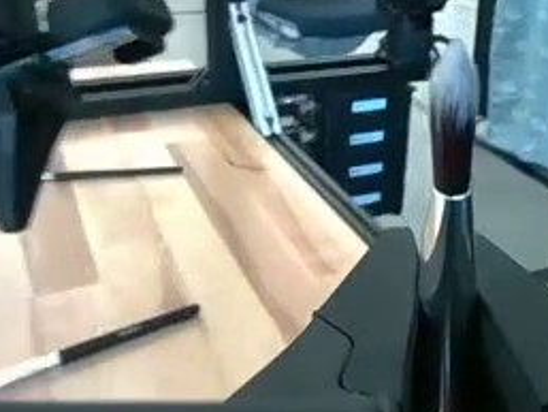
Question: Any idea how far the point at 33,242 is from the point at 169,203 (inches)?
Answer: about 4.1 inches

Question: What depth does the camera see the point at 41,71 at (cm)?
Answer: about 37.1 centimeters

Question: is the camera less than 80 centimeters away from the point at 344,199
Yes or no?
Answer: yes

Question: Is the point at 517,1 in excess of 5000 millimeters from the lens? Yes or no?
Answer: no

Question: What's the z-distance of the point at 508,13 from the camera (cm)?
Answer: about 261.0 centimeters

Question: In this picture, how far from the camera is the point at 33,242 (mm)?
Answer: about 528 millimeters

